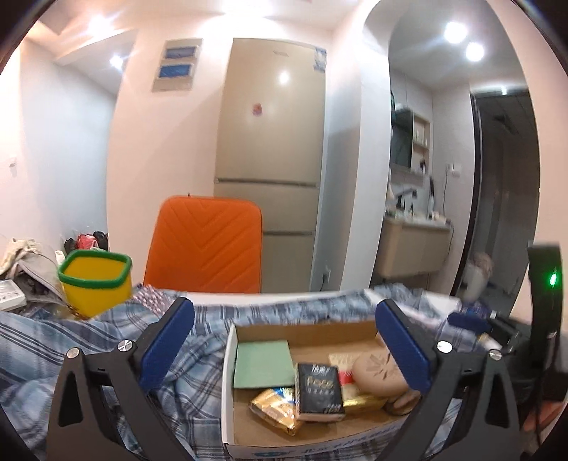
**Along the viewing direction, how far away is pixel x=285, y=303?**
Roughly 0.416 metres from the viewpoint.

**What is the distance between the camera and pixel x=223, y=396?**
0.153 metres, roughly.

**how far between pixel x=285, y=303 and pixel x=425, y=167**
Estimated: 2.070 metres.

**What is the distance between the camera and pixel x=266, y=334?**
The depth is 0.285 metres.

